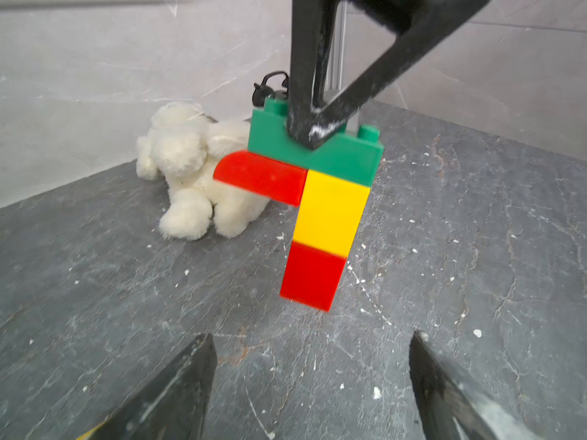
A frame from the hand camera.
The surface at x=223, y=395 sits 20 centimetres from the camera.
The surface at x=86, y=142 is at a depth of 45 centimetres.
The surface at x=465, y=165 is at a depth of 42 centimetres.
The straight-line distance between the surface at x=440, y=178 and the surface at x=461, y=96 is 32 centimetres.
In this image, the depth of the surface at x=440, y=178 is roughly 40 centimetres.
